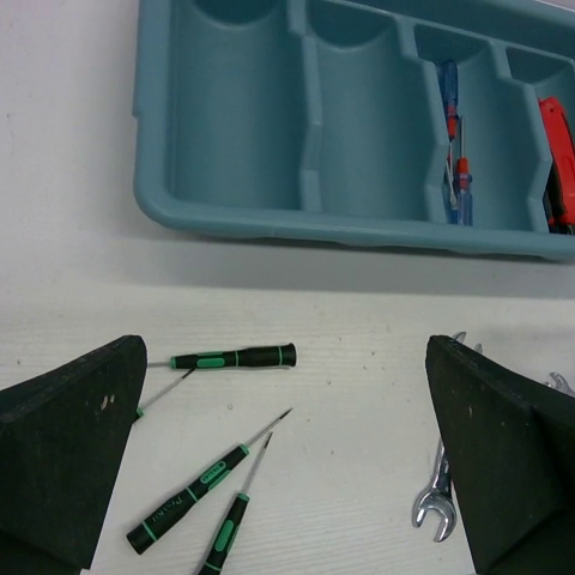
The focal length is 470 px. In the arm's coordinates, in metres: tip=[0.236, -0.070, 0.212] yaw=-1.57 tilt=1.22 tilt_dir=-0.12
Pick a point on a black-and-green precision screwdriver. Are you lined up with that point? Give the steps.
Black-and-green precision screwdriver: at (168, 515)
Going straight down, the gripper lands at: (204, 406)
Offset right in the image: about -0.022 m
Offset up in the image: about -0.075 m
Image right, in the arm's axes = (cos(yaw), sin(yaw)) = (cos(-1.57), sin(-1.57)) = (0.001, -1.000)
Image up, in the arm's axes = (-sin(yaw), cos(yaw)) = (1.000, 0.001)
Move = offset right * image right + offset up * image up = -0.022 * (0.001, -1.000) + (-0.075) * (1.000, 0.001) = (-0.075, 0.022) m
Target = tip + move = (0.236, -0.070) + (-0.075, 0.022) = (0.161, -0.048) m
Length of the move = sqrt((-0.075)^2 + 0.022^2) = 0.078 m
Lined up (within 0.02 m)? 0.078 >= 0.02, so no
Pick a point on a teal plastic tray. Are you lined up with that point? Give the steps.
Teal plastic tray: at (290, 114)
Going straight down, the gripper lands at: (204, 406)
Offset right in the image: about 0.054 m
Offset up in the image: about 0.249 m
Image right, in the arm's axes = (cos(yaw), sin(yaw)) = (cos(-1.57), sin(-1.57)) = (0.001, -1.000)
Image up, in the arm's axes = (-sin(yaw), cos(yaw)) = (1.000, 0.001)
Move = offset right * image right + offset up * image up = 0.054 * (0.001, -1.000) + 0.249 * (1.000, 0.001) = (0.249, -0.054) m
Target = tip + move = (0.236, -0.070) + (0.249, -0.054) = (0.485, -0.124) m
Length of the move = sqrt(0.249^2 + (-0.054)^2) = 0.255 m
Lined up (within 0.02 m)? 0.255 >= 0.02, so no
